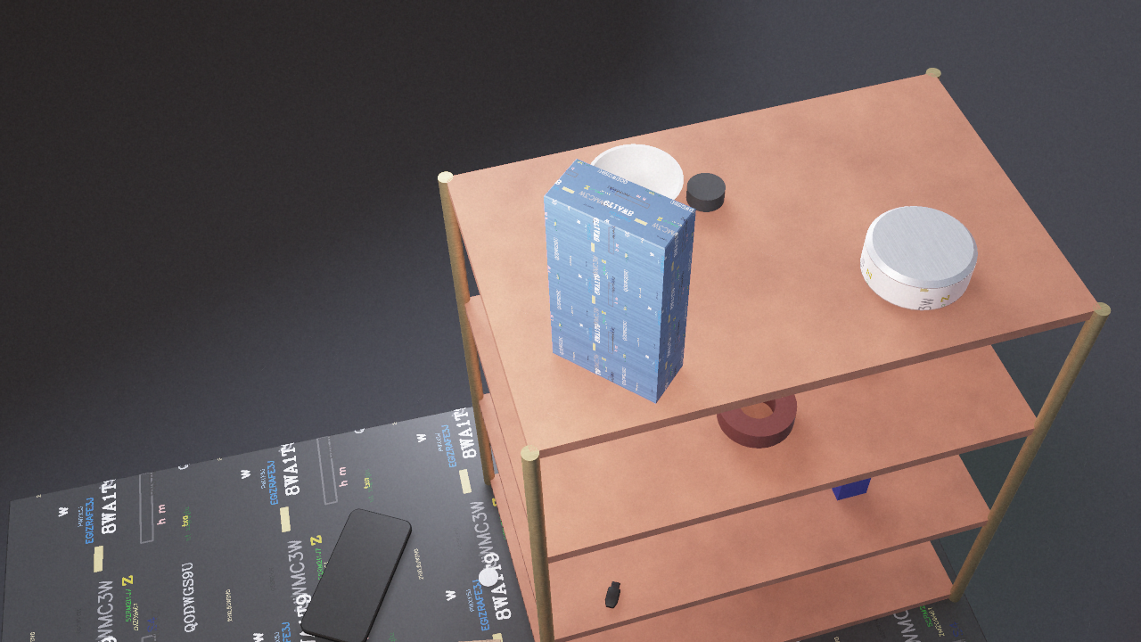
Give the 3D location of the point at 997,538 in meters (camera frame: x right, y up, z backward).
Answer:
(0.801, -0.407, -2.282)

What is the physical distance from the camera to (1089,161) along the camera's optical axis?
288.3 centimetres

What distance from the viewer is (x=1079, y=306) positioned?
94.3cm

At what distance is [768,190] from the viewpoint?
1.026 metres

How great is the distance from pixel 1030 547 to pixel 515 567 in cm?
129.9

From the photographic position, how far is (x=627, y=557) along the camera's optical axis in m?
1.183

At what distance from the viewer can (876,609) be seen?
1320 millimetres

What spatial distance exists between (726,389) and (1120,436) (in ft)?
5.925

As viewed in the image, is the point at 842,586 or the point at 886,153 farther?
the point at 842,586

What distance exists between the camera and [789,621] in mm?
1314

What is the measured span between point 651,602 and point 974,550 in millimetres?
351

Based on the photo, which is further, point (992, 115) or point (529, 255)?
point (992, 115)

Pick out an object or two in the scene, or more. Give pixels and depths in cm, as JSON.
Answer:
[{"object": "coin", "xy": [488, 577], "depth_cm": 136.4}, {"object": "box", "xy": [618, 277], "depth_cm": 80.9}]

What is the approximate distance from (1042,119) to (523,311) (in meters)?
2.399

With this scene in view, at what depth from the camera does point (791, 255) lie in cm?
98.1

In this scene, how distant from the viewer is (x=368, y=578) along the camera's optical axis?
136.0 centimetres

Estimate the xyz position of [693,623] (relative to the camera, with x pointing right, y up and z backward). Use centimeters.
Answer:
(13.2, -32.7, -131.5)

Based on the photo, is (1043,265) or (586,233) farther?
(1043,265)
